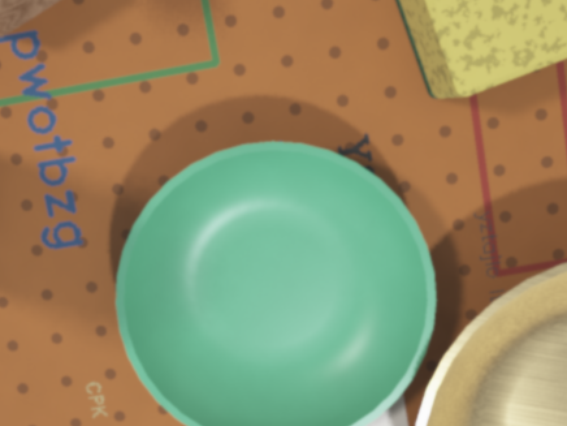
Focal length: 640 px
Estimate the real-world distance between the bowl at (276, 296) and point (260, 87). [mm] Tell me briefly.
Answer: approx 81mm
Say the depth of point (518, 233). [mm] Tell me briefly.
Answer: About 250mm.
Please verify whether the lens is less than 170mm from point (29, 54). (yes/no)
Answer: no
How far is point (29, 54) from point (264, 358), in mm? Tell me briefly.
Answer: Around 148mm.
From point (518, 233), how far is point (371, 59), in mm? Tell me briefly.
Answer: About 88mm, straight-line.
